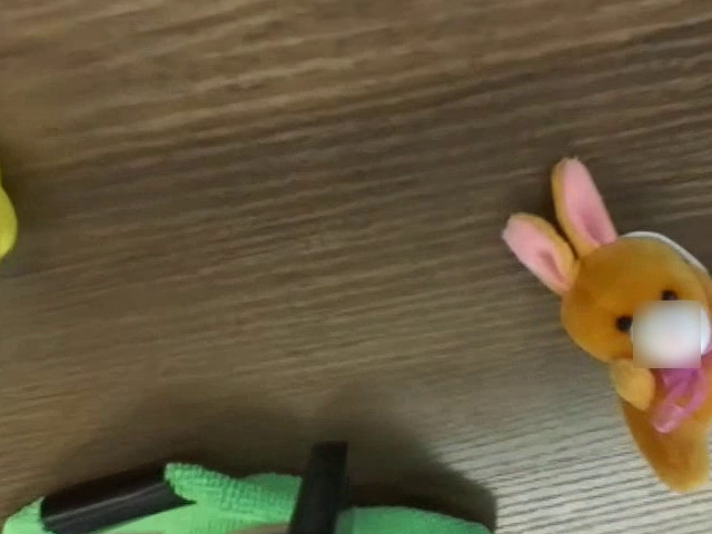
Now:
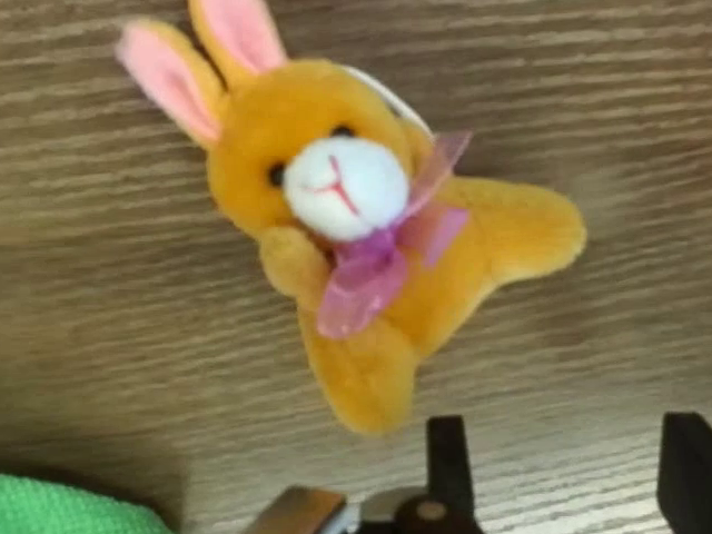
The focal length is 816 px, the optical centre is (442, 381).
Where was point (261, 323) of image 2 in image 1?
[571, 397]
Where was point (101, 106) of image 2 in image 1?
[481, 265]
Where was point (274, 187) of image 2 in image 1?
[621, 333]
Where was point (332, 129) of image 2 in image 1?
[661, 293]
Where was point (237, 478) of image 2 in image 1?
[542, 502]
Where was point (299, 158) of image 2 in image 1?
[641, 315]
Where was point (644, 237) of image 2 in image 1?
out of view
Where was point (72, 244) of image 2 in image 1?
[451, 352]
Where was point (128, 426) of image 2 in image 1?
[472, 469]
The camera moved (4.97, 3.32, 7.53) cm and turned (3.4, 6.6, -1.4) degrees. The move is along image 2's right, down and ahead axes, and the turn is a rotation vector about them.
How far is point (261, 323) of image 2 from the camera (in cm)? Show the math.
Match in image 1: (571, 397)
Lens distortion: small
Without the rotation = (571, 397) rotated by (-3.4, -6.6, 1.4) degrees = (475, 447)
Shift in x = 475 - 261 = 214 px
Pixels from centre = 475 - 442 = 33 px
Depth = (focal length · move right - pixels from centre · move ahead) / shift = (816 · 4.97 - 33 · 7.53) / 214 = (4055.52 - 248.49) / 214 = 3807.03 / 214 = 17.8 cm
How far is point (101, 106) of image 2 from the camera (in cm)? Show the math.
Match in image 1: (481, 265)
Lens distortion: small
Without the rotation = (481, 265) rotated by (-3.4, -6.6, 1.4) degrees = (389, 314)
Shift in x = 389 - 101 = 288 px
Pixels from centre = 389 - 442 = -53 px
Depth = (focal length · move right - pixels from centre · move ahead) / shift = (816 · 4.97 - (-53) · 7.53) / 288 = (4055.52 - (-399.09)) / 288 = 4454.61 / 288 = 15.5 cm
